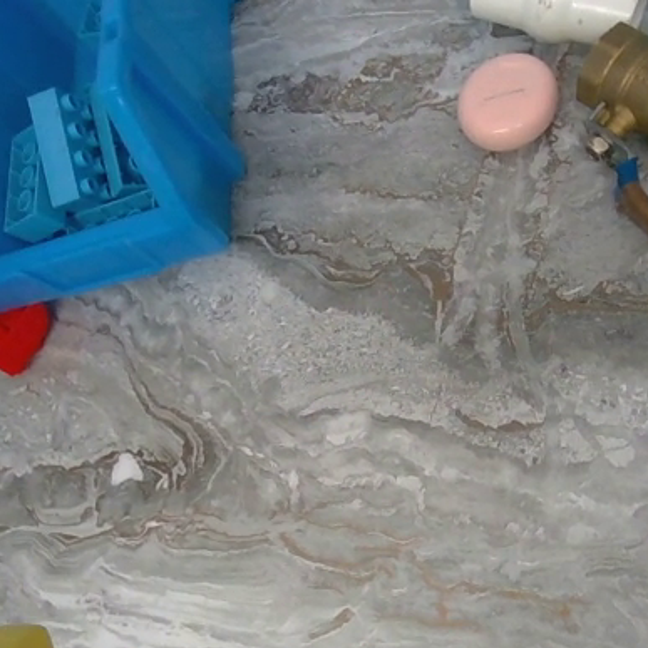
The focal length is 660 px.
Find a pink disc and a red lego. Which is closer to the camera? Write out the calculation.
Pink disc: at (508, 101), depth ≈ 31.3 cm
Red lego: at (9, 339), depth ≈ 38.7 cm
Compare the depths: 31.3 < 38.7
Closer to the camera: pink disc
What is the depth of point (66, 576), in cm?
36.0
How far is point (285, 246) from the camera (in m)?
0.363
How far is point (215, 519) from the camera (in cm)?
33.6
